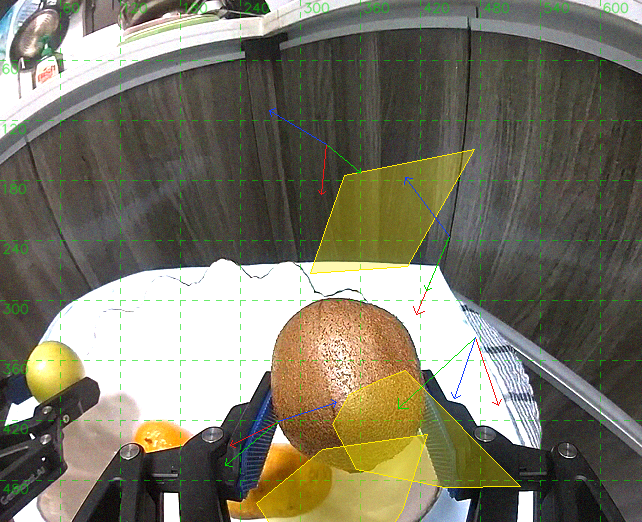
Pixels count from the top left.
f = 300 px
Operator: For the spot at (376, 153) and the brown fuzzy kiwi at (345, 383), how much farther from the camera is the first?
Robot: Roughly 28.3 cm.
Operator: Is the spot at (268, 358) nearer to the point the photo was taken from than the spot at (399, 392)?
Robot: No.
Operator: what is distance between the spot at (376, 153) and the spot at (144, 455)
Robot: Roughly 37.8 cm.
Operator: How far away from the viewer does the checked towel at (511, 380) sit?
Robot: Roughly 19.4 cm.
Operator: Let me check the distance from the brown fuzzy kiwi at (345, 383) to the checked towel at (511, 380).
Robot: Roughly 19.8 cm.
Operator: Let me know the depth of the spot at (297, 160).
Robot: Roughly 52.6 cm.
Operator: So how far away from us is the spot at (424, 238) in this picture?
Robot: Roughly 35.6 cm.
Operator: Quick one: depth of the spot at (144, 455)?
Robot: Roughly 6.1 cm.
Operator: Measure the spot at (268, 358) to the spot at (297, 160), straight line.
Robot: Roughly 39.9 cm.
